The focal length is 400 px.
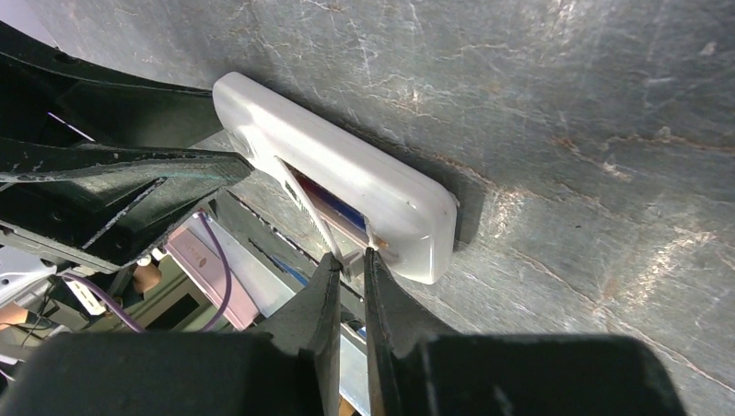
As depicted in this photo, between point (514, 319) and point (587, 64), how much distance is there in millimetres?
110

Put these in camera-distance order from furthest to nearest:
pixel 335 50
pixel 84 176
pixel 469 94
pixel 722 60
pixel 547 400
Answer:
1. pixel 84 176
2. pixel 335 50
3. pixel 469 94
4. pixel 722 60
5. pixel 547 400

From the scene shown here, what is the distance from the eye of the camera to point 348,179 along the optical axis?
13.8 cm

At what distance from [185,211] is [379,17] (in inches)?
5.22

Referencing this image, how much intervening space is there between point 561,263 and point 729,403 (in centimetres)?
5.5

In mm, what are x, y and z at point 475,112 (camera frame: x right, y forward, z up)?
(29, 106, 25)

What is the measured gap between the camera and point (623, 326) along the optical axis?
0.390 ft

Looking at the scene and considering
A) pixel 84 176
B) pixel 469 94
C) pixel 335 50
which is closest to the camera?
pixel 469 94

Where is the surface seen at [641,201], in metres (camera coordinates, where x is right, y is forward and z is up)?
(0.061, 0.090, 0.002)

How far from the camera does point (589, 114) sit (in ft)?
0.280

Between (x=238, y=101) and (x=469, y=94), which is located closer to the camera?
(x=469, y=94)

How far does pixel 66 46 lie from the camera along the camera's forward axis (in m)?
0.474

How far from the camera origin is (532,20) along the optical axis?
0.266ft

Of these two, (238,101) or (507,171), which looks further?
(238,101)

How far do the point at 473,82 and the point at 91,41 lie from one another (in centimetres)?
41.7

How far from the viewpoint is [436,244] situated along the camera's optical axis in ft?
0.426

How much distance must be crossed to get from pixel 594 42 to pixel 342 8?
0.069m

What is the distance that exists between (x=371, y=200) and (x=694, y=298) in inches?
3.52

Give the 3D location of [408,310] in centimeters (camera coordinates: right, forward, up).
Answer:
(0.9, 8.8, -2.3)

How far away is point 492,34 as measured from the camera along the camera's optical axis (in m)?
0.089

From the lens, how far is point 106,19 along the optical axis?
0.289 m

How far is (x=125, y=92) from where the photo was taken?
18.3 centimetres
